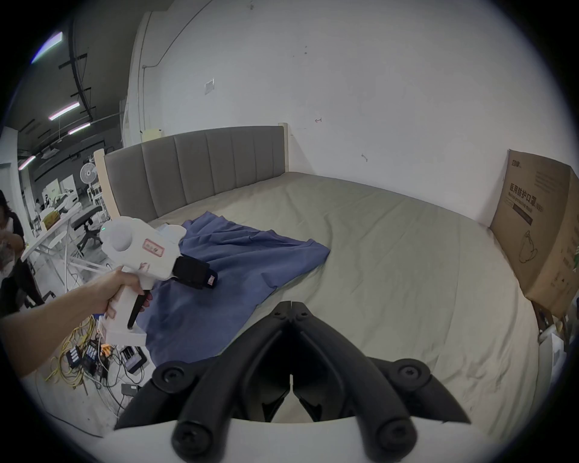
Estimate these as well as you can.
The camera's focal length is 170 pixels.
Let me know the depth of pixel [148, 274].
188 millimetres
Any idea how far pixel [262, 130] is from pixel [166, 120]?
3248 millimetres
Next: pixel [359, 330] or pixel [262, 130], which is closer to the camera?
pixel [359, 330]
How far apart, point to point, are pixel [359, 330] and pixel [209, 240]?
429 millimetres
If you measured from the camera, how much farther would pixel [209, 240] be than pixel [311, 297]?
145 millimetres
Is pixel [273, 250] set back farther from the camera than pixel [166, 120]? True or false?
false
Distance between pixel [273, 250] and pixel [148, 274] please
278 millimetres
